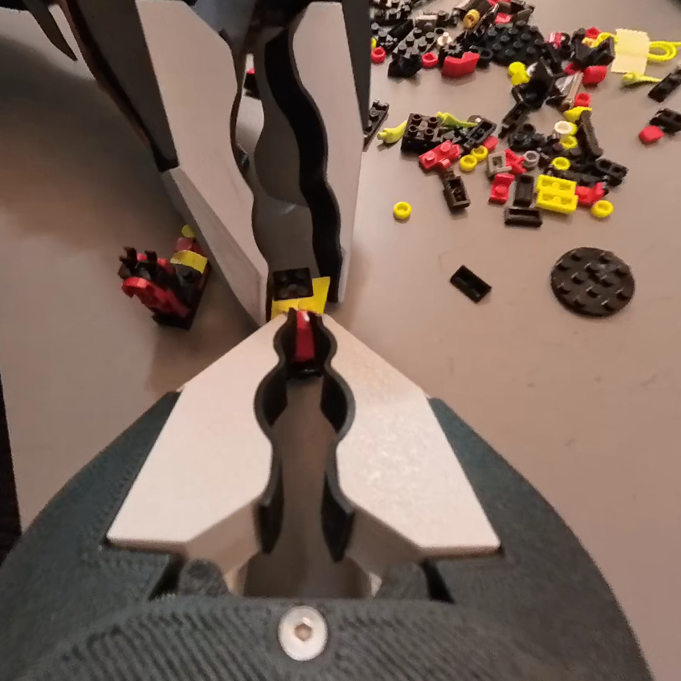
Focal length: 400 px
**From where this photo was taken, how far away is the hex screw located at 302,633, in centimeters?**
Around 5.1 cm

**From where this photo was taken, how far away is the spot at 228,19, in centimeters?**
Around 13.9 cm

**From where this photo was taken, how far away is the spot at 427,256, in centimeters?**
Around 18.9 cm

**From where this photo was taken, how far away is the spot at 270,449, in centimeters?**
Around 7.9 cm

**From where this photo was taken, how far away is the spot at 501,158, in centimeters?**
Around 20.3 cm

